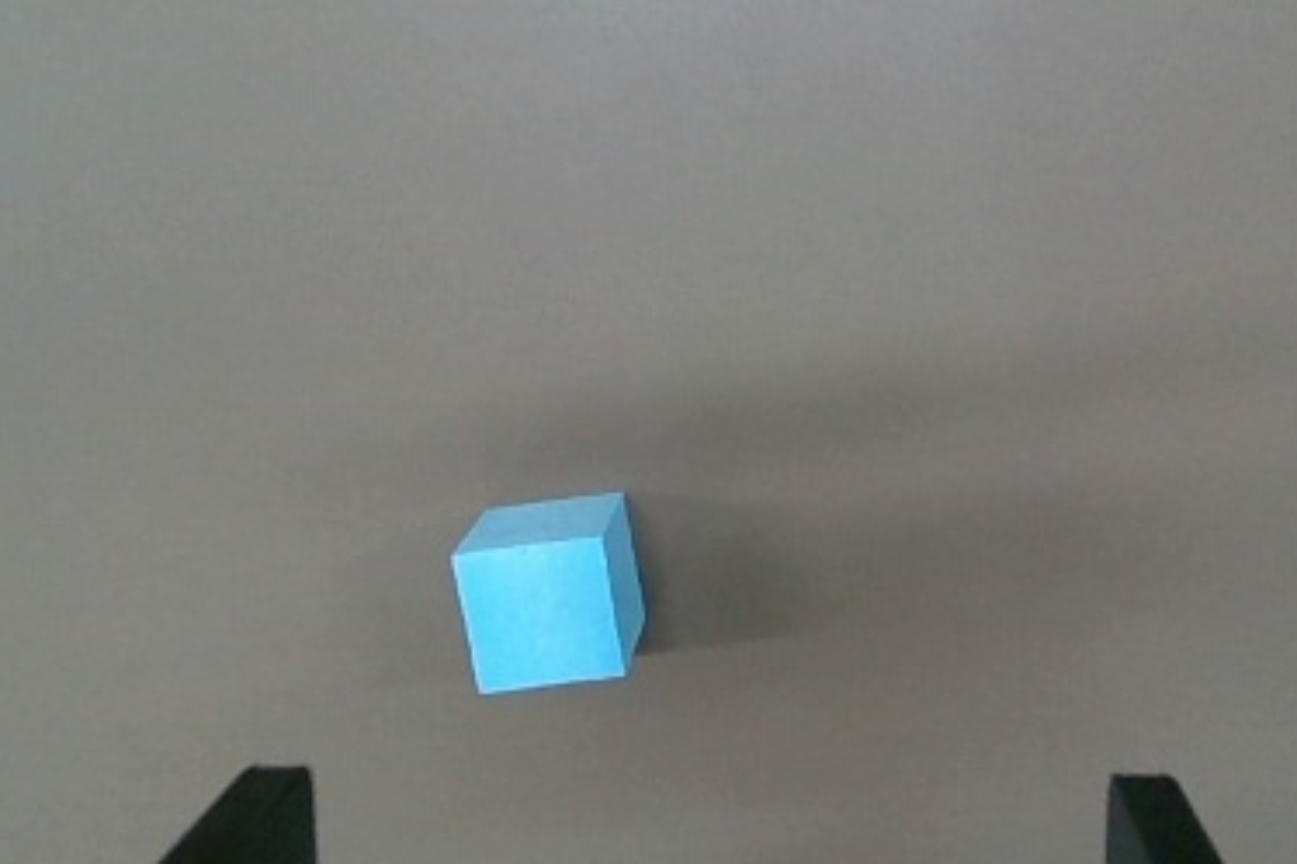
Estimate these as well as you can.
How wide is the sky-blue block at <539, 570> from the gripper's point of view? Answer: roughly 7.1 cm
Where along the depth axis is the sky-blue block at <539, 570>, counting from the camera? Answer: roughly 53.2 cm
